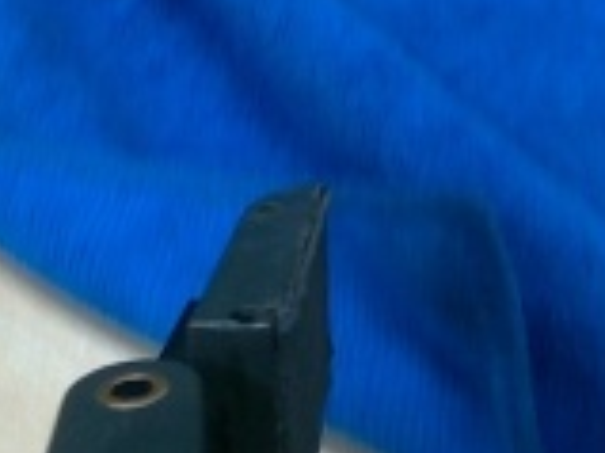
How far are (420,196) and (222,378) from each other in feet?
0.31

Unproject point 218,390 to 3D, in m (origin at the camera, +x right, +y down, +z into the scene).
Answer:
(-0.007, 0.014, 0.073)

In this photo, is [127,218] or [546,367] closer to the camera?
[546,367]

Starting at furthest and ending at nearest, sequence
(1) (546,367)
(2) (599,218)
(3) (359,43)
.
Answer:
(3) (359,43), (2) (599,218), (1) (546,367)

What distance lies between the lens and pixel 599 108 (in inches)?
6.98

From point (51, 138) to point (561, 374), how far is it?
0.405ft

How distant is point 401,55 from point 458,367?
7.3 cm

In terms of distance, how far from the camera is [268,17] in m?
0.19

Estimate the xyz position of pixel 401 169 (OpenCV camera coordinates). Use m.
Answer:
(0.020, -0.011, 0.165)

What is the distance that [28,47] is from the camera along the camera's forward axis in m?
0.21

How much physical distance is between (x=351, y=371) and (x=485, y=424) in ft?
0.08

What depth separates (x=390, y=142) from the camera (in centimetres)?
16.8

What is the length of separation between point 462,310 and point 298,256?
0.222 ft

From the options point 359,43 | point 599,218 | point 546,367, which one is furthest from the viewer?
point 359,43

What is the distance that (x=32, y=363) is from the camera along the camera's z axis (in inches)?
6.46

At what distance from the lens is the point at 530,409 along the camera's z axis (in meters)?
0.13

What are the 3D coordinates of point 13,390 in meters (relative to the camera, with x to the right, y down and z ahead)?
(-0.052, 0.030, 0.161)

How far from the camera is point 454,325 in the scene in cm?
14.4

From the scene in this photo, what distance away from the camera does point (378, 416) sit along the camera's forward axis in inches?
5.37

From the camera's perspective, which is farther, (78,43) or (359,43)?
(78,43)

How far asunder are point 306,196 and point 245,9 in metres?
0.10

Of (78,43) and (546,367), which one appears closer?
(546,367)

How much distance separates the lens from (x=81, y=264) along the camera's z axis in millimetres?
172
